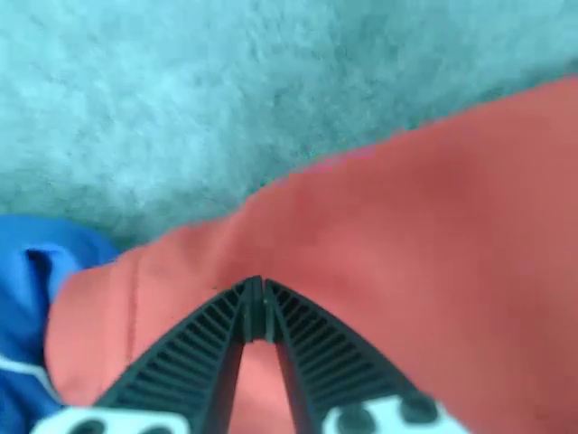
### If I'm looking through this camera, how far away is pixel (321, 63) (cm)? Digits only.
15.1

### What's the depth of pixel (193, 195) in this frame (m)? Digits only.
0.161

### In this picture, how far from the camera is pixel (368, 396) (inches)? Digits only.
3.2

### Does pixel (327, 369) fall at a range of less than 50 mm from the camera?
no

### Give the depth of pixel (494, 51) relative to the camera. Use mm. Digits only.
144

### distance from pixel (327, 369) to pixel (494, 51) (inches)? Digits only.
4.9

